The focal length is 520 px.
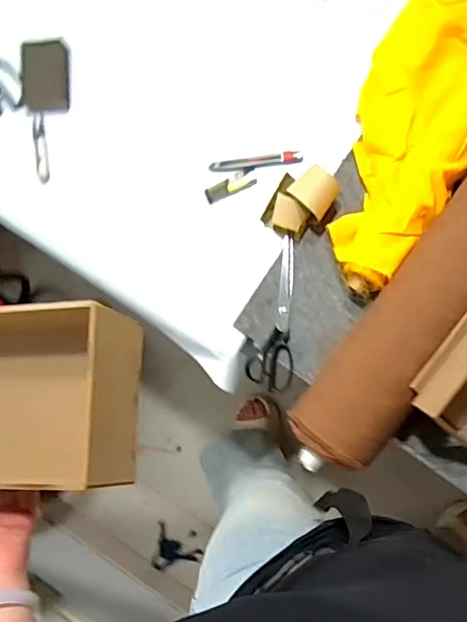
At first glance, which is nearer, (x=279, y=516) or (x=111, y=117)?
(x=279, y=516)

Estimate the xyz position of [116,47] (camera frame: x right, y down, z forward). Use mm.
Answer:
(-173, -394, 889)

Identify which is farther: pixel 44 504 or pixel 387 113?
pixel 44 504

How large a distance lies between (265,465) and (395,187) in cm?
67.1

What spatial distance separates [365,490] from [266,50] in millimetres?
936

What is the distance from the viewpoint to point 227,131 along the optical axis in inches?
33.11

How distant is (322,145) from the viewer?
2.621 feet

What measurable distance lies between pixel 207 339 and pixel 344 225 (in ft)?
0.864

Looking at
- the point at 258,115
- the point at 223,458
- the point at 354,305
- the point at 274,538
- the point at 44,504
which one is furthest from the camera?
the point at 44,504

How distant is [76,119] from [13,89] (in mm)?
108

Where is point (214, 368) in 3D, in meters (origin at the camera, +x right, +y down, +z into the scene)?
(-0.027, 0.094, 0.805)

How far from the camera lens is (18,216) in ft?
2.860

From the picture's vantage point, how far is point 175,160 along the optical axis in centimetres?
85.7

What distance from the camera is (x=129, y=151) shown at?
873 mm

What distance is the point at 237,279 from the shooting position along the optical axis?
80.0 centimetres

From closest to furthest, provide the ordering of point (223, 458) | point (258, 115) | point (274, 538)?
point (274, 538) < point (258, 115) < point (223, 458)

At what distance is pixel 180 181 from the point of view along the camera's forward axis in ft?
2.792

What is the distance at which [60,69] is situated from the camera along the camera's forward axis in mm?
899

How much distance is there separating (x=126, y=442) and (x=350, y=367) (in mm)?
288

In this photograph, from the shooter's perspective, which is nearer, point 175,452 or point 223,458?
point 223,458

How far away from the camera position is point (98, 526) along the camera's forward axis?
4.875 feet

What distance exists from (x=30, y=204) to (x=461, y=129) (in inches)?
25.39

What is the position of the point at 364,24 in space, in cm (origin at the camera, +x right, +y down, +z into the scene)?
(19.8, -41.4, 81.6)
